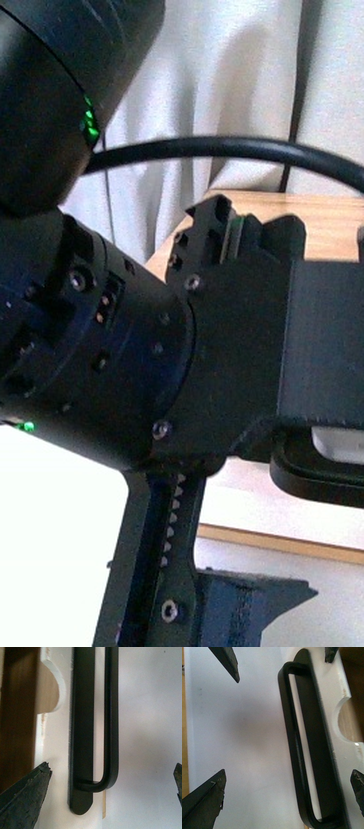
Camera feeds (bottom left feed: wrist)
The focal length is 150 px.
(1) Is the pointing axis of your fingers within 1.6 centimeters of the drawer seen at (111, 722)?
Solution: no
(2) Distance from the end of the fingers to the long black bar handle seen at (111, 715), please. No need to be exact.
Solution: 3 centimeters
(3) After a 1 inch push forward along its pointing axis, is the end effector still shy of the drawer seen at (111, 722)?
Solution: no
